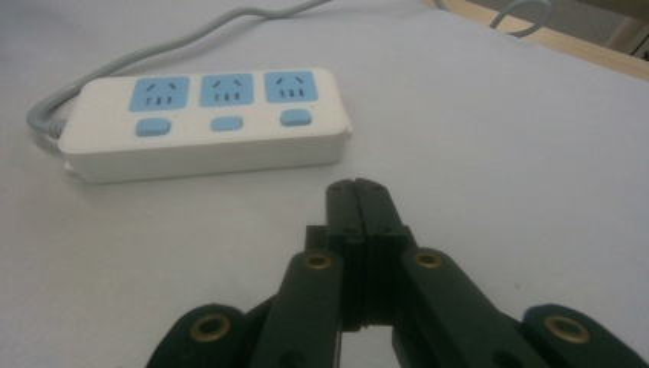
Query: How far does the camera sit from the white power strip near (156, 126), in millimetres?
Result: I'd estimate 192 mm.
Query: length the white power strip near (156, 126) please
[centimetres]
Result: 16.4 cm, roughly.
